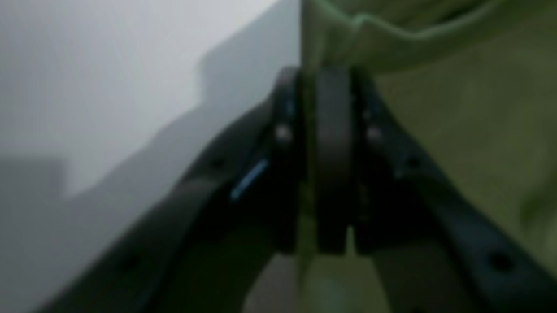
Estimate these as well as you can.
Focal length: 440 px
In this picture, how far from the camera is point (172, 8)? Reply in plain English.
Around 159 millimetres.

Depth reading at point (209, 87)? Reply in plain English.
Its depth is about 164 millimetres.

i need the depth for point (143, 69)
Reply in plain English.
It's 163 millimetres away.

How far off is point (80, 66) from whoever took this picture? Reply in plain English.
163 millimetres.

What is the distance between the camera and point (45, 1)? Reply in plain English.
156 millimetres from the camera.

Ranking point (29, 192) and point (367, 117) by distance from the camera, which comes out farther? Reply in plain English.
I think point (29, 192).

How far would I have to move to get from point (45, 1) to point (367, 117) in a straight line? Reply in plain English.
The distance is about 124 millimetres.

